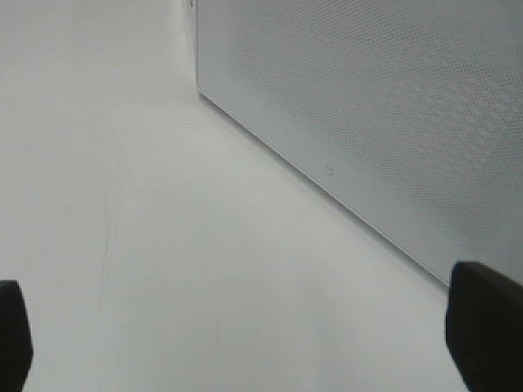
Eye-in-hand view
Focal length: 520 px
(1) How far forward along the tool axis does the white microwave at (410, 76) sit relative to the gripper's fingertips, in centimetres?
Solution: approximately 22.6 centimetres
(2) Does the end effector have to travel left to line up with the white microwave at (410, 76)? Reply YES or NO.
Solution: NO
